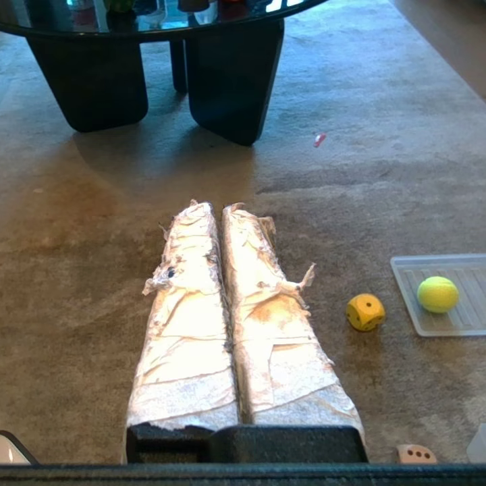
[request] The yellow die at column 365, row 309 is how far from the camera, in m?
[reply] 0.771 meters
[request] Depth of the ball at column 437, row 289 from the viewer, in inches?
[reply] 31.0 inches
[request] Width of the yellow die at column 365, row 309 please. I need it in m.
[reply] 0.066 meters
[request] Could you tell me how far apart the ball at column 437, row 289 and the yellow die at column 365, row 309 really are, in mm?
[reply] 145 millimeters
